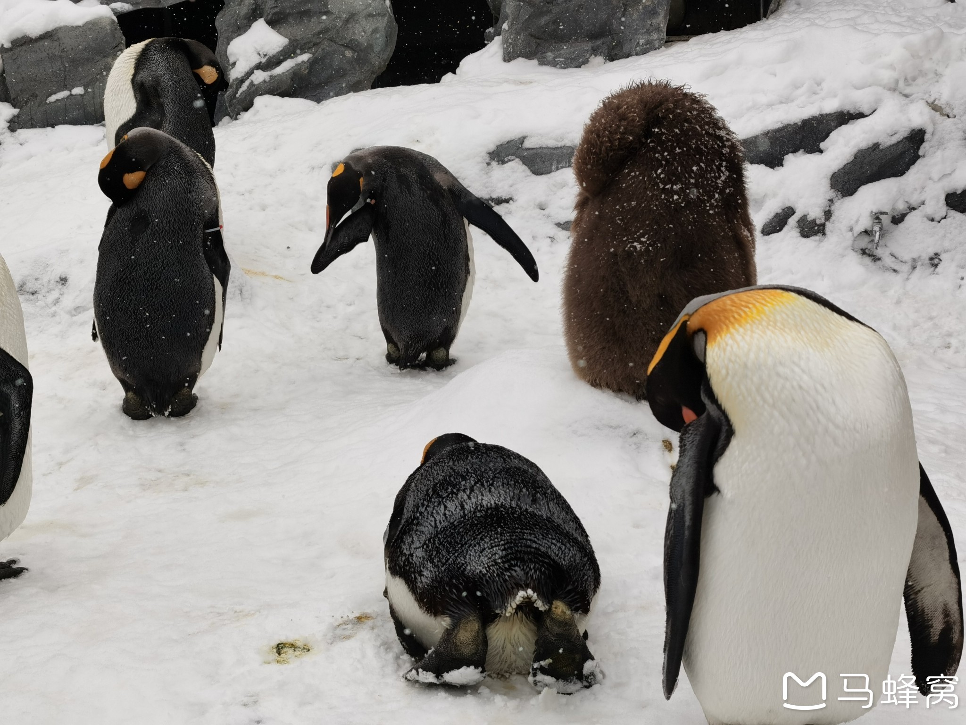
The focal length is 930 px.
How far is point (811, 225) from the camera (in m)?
4.598
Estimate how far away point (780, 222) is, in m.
4.664
